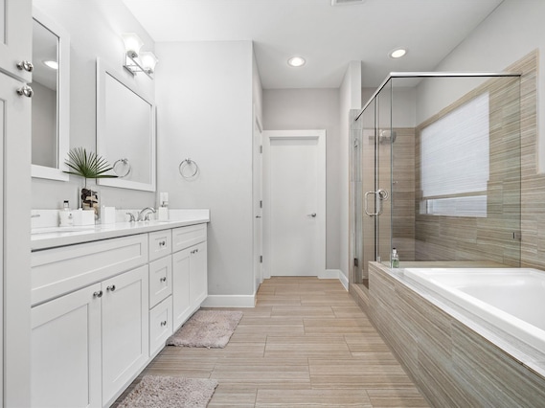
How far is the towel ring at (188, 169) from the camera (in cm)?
273.2
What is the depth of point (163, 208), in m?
2.601
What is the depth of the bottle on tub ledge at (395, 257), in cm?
209.1
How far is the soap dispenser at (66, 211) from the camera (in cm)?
155.4
